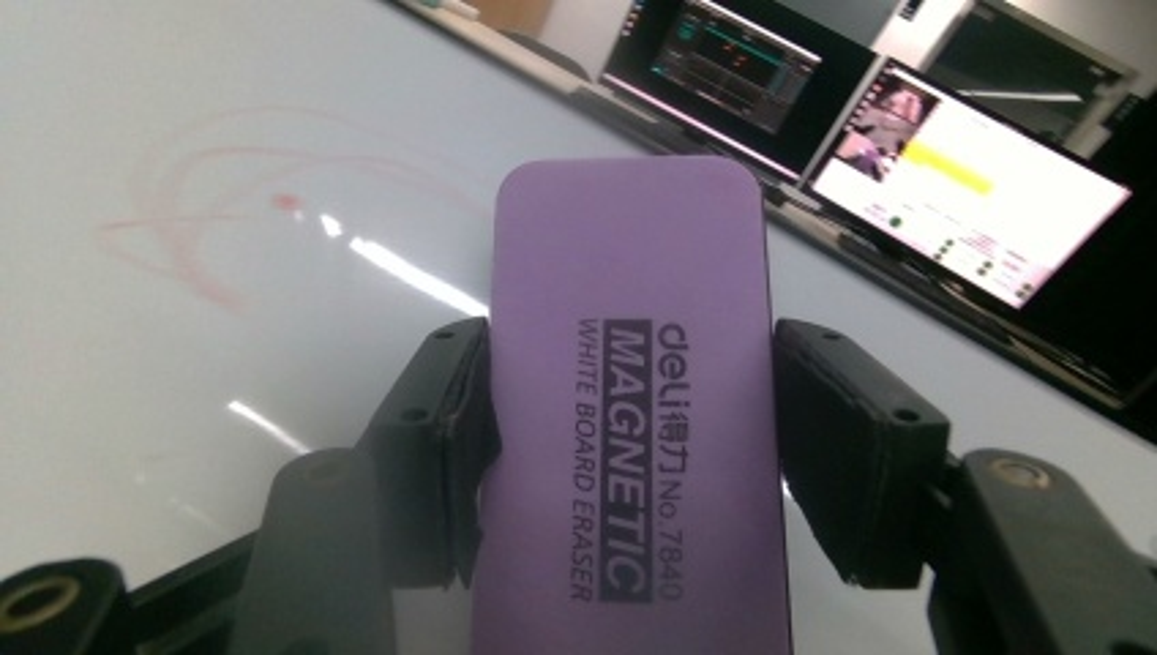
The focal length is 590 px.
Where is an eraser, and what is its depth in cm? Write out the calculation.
Position in the image: (631, 566)
Endpoints: (495, 405), (770, 405)
Apparent span = 770 - 495 = 275 px
True span ~ 4.3 cm
Distance = focal length * true span / apparent span = 590 * 4.3 / 275 = 9.2 cm
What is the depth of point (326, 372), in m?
0.124
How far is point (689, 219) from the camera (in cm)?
9.7
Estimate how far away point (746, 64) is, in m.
1.432
